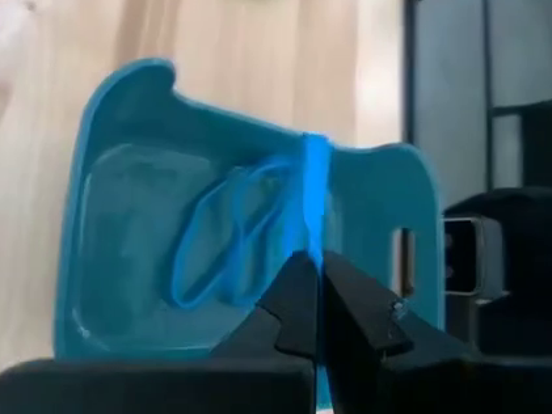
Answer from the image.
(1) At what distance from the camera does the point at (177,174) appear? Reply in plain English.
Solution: The depth is 183mm.
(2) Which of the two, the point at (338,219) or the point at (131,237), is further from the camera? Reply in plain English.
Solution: My answer is the point at (338,219).
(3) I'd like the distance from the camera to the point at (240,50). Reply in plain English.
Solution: It's roughly 212mm from the lens.
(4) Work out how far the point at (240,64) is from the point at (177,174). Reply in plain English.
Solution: It's about 68mm.
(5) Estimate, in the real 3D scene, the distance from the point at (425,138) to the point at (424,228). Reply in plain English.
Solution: approx 1632mm
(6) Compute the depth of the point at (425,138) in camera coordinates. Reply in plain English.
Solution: 1713mm, roughly.
